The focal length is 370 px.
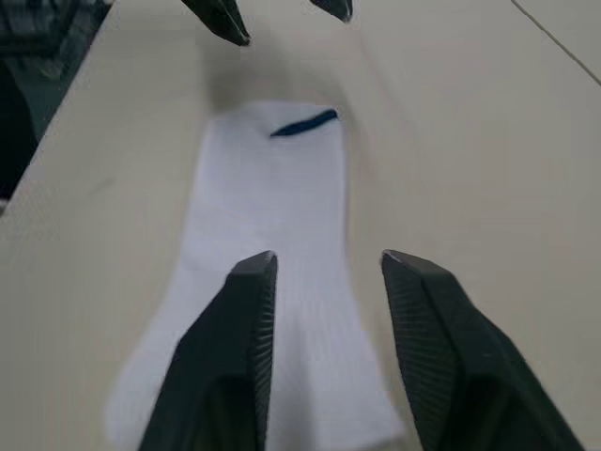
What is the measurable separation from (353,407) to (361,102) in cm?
18.2

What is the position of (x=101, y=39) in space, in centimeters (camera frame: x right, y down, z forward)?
(-15.4, -14.1, 27.7)

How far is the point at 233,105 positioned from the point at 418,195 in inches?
4.91

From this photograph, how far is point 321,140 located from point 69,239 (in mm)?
136

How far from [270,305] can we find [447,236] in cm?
12.1

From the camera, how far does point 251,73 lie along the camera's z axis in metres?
0.25

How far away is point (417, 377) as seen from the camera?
75mm

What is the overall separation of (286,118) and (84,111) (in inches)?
4.91

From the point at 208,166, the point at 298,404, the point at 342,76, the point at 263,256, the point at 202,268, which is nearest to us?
the point at 263,256

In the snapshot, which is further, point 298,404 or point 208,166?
point 208,166

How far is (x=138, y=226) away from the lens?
16.8 centimetres

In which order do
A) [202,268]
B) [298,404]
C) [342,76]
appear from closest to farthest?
[298,404] → [202,268] → [342,76]

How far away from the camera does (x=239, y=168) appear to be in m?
0.19

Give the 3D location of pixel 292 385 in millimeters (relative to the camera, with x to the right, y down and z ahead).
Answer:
(-3, 56, 127)

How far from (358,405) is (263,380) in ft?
0.23

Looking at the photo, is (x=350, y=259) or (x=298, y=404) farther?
(x=350, y=259)

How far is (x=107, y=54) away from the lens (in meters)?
0.26

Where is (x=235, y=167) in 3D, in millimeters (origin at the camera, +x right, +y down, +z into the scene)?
(-35, -29, 193)

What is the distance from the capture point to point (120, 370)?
0.13 m

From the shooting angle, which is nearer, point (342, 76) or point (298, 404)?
point (298, 404)

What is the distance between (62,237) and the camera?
164 millimetres

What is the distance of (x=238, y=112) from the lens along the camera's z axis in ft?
0.73

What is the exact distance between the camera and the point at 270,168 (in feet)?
0.63
